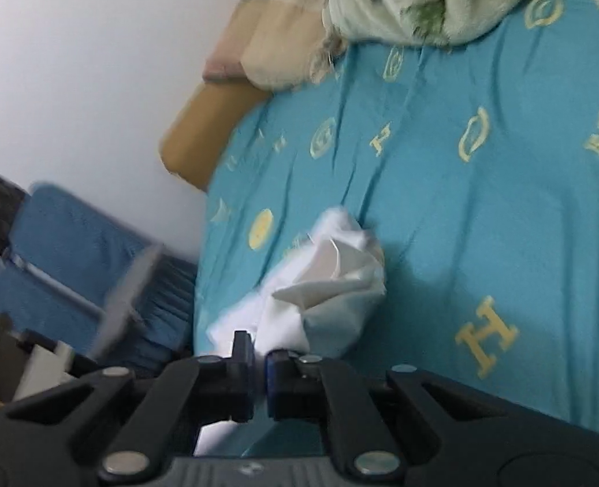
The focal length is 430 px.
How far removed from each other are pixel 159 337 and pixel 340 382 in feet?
4.053

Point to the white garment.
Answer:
(327, 290)

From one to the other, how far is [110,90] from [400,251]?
1.208 meters

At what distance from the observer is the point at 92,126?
1.309 metres

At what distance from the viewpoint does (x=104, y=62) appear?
120.8 cm

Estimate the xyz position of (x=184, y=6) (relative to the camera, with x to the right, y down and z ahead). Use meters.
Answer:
(-0.343, -0.744, 1.160)

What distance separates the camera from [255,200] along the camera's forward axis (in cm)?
87.4

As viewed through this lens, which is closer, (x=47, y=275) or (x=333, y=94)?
(x=333, y=94)

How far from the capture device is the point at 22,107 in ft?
4.028

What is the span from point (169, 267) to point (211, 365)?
1492mm

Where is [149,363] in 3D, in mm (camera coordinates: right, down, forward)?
(-462, 378, 1245)

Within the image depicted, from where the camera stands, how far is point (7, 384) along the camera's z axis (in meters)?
0.795

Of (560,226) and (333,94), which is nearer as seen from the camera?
(560,226)

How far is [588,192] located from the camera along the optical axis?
29.0cm

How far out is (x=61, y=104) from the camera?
4.102 feet

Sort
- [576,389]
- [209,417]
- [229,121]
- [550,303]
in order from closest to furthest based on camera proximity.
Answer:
1. [209,417]
2. [576,389]
3. [550,303]
4. [229,121]

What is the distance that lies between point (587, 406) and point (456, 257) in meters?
0.190

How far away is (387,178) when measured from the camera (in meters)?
0.530
